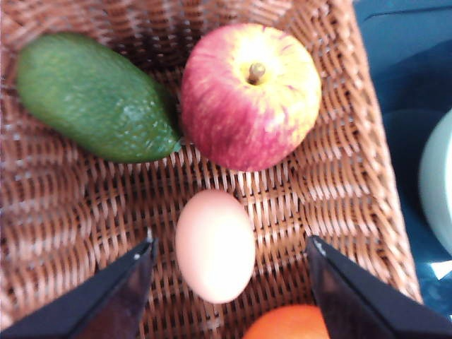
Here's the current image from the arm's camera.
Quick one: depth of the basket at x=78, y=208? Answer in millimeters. 184 mm
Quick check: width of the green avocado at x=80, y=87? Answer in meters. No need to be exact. 0.05 m
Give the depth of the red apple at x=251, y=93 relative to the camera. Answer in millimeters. 139 mm
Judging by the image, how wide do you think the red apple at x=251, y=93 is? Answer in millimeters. 65 mm
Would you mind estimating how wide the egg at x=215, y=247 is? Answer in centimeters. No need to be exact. 4 cm
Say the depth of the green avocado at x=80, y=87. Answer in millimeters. 144 mm
